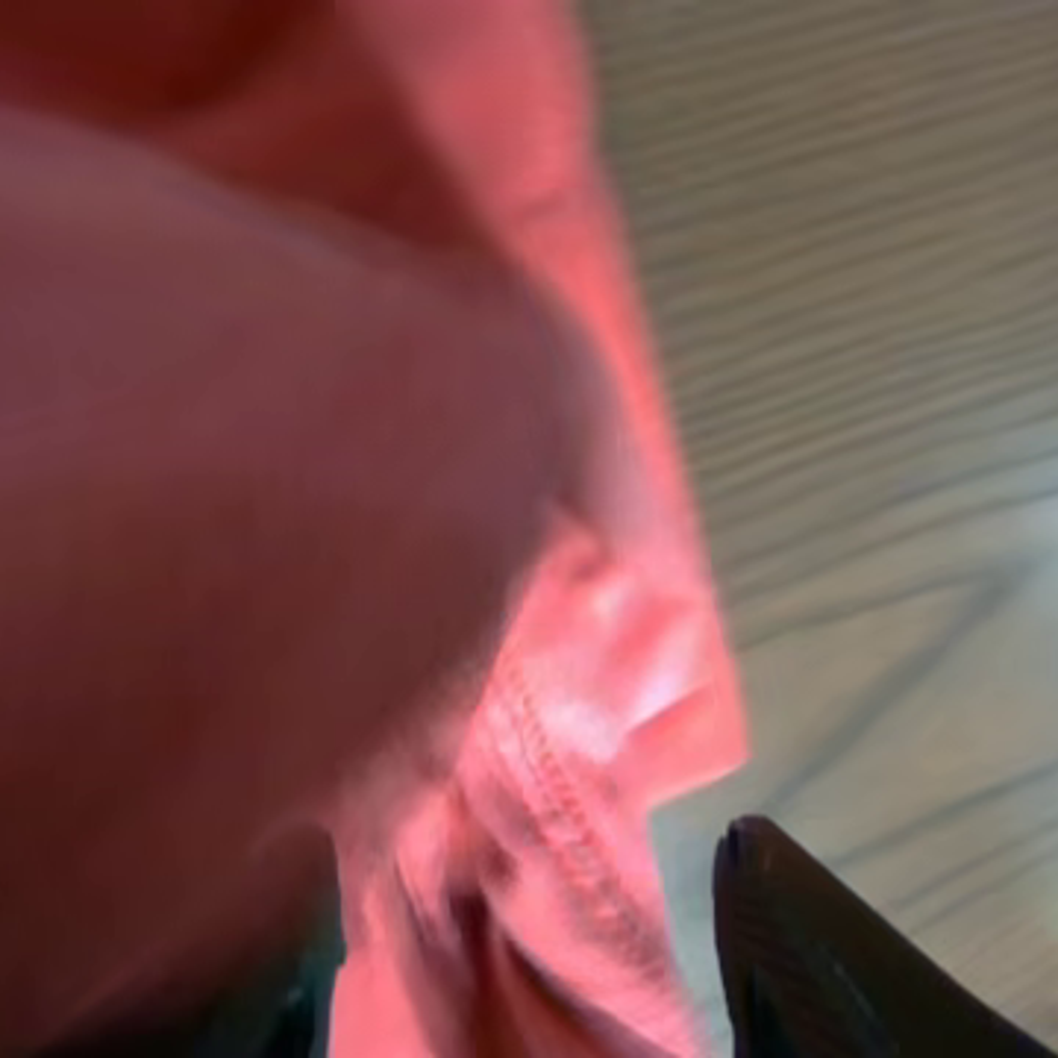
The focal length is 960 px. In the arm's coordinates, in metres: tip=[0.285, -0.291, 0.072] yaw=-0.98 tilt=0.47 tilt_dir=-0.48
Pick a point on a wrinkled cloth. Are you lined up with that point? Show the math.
Wrinkled cloth: pixel (142, 545)
Going straight down, the gripper lands at: (332, 617)
Offset right in the image ≈ -0.030 m
Offset up in the image ≈ 0.016 m
Image right, in the arm's axes = (cos(yaw), sin(yaw)) = (cos(-0.98), sin(-0.98)) = (0.557, -0.830)
Image up, in the arm's axes = (-sin(yaw), cos(yaw)) = (0.830, 0.557)
Move = offset right * image right + offset up * image up = -0.030 * (0.557, -0.830) + 0.016 * (0.830, 0.557) = (-0.003, 0.034) m
New position = tip + move = (0.285, -0.291) + (-0.003, 0.034) = (0.282, -0.257) m
Distance to move = sqrt((-0.003)^2 + 0.034^2) = 0.034 m
Lined up (within 0.02 m)? 0.034 >= 0.02, so no
